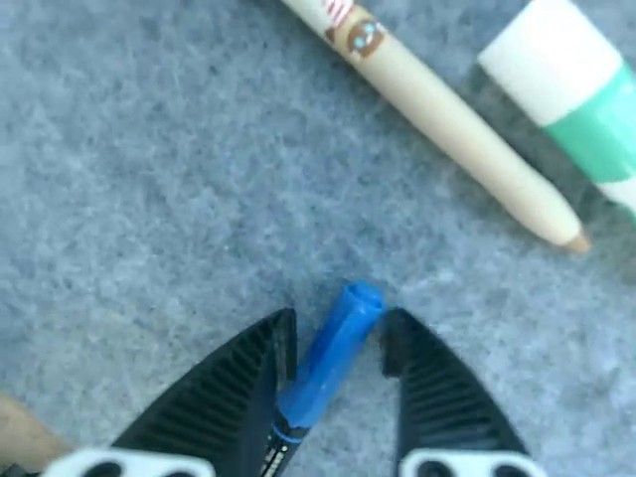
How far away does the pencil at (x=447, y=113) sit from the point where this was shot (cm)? 10.0 cm
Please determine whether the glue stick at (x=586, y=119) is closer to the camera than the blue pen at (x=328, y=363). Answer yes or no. yes
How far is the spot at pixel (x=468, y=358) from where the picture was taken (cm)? 12.0 cm
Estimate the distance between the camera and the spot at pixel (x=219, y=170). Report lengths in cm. 11.5 cm
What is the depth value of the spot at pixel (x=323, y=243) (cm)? 11.6 cm
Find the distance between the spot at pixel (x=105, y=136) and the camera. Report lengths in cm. 11.5 cm
